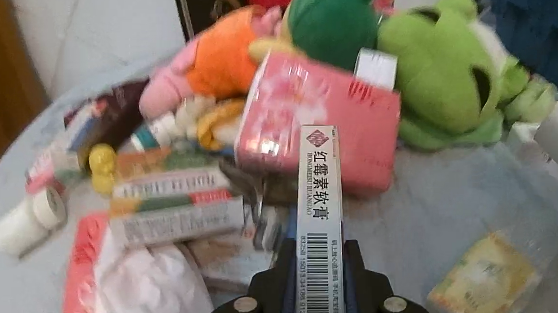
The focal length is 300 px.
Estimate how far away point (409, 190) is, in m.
0.248
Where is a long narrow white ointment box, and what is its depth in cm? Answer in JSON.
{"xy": [319, 228], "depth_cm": 11.3}
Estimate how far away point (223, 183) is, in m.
0.197
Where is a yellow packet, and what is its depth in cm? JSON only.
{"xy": [482, 276], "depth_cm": 16.9}
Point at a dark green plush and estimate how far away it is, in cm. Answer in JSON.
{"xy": [337, 11], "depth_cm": 23.3}
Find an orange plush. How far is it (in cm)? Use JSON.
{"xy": [221, 59], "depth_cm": 28.4}
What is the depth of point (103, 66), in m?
0.571
